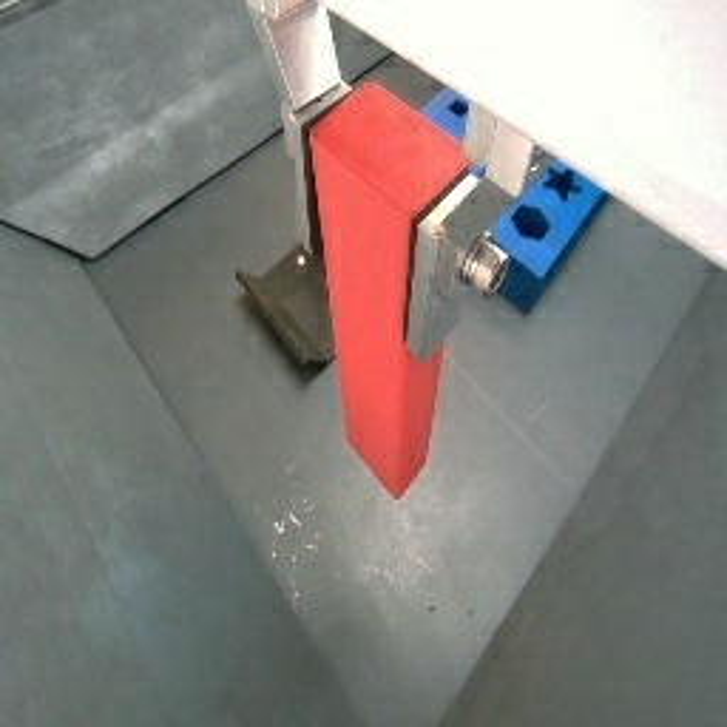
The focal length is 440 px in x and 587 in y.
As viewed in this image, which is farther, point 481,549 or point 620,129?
point 481,549

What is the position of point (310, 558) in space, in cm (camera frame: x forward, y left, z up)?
(39.9, 4.0, -13.2)

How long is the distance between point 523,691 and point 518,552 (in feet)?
0.32

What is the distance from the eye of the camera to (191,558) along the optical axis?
1.137 feet

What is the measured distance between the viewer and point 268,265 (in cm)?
53.7

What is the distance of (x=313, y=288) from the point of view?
0.52 m

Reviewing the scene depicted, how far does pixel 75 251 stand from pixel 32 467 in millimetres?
276

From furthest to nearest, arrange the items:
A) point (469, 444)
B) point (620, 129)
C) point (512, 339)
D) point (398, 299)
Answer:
point (512, 339) > point (469, 444) > point (398, 299) > point (620, 129)

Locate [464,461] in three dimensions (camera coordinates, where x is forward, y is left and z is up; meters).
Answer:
(0.437, -0.107, -0.073)

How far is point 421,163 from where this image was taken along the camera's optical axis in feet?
0.38

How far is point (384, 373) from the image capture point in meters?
0.16

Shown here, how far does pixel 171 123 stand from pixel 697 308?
65.8 cm

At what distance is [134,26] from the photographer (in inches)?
21.31

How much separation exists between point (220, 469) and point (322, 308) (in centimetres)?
17.2

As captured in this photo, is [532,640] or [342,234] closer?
[342,234]

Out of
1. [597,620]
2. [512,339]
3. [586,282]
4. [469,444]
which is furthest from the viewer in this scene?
[586,282]

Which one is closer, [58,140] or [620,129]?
[620,129]

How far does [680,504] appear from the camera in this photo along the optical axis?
1.147 feet

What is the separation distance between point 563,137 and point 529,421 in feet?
1.37

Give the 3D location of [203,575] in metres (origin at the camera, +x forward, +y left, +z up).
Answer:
(0.343, 0.119, -0.124)

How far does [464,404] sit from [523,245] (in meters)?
0.15

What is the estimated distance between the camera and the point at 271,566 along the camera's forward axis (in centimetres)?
39.6

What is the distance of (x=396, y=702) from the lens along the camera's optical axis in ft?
1.16
